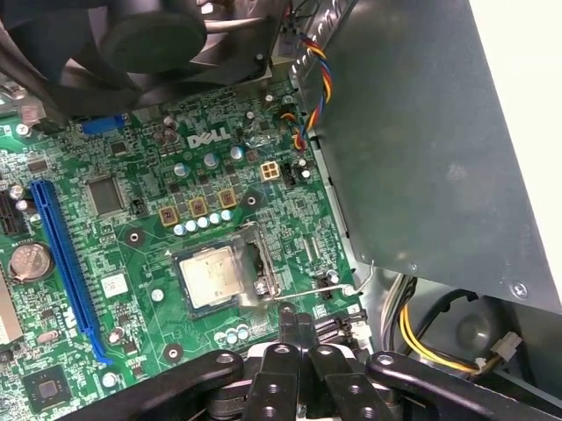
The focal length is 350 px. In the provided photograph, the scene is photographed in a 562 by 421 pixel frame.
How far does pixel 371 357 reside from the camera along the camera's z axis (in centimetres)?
10.9

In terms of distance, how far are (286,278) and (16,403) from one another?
17.1 cm

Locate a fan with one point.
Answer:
[157, 36]

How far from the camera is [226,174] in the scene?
22.2 cm

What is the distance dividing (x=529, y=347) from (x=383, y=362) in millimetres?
210

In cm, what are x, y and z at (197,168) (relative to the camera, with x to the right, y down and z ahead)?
(-5.2, -3.0, 21.9)

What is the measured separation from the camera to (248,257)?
22.0cm

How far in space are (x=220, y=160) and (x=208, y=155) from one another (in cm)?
1.1

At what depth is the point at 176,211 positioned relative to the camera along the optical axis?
0.214 meters

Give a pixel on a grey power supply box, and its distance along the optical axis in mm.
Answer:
(413, 131), 138 mm

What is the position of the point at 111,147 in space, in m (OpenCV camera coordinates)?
(-0.101, -0.042, 0.210)

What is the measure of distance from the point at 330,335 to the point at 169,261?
0.371 feet

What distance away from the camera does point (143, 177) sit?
21.3cm

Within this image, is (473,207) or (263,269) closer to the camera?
(473,207)

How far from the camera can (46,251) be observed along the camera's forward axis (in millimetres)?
196

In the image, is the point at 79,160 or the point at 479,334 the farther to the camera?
the point at 479,334

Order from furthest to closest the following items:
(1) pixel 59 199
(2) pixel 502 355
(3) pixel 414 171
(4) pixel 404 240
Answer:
(2) pixel 502 355 > (1) pixel 59 199 > (4) pixel 404 240 > (3) pixel 414 171

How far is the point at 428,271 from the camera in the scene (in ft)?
0.518

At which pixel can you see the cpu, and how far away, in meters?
(213, 276), 0.212 meters

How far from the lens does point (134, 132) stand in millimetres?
213
